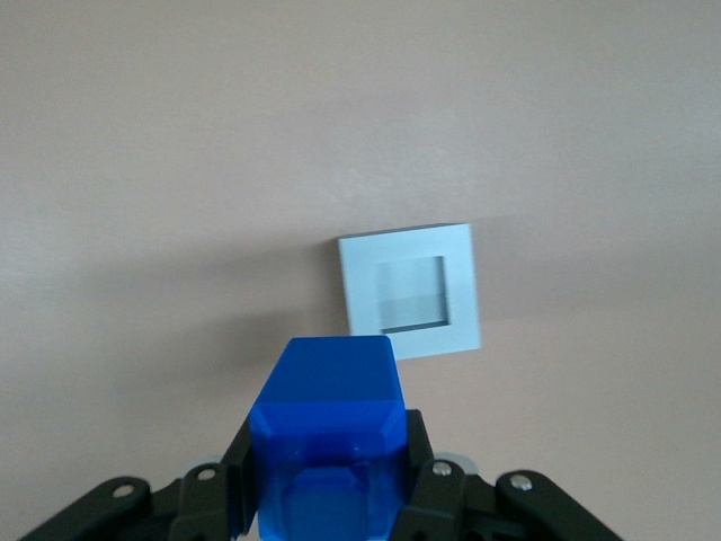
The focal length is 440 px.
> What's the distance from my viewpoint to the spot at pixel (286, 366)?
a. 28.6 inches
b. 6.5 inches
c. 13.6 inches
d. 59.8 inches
b
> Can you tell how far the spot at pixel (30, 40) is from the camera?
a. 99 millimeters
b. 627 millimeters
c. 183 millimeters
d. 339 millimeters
d
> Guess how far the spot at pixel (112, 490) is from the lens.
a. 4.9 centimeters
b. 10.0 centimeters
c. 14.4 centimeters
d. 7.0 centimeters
b
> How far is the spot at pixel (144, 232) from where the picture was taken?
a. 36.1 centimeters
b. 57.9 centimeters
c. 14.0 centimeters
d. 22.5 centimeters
a
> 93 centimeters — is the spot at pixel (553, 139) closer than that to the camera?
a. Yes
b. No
a
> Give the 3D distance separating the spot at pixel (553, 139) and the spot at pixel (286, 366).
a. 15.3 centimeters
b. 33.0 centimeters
b
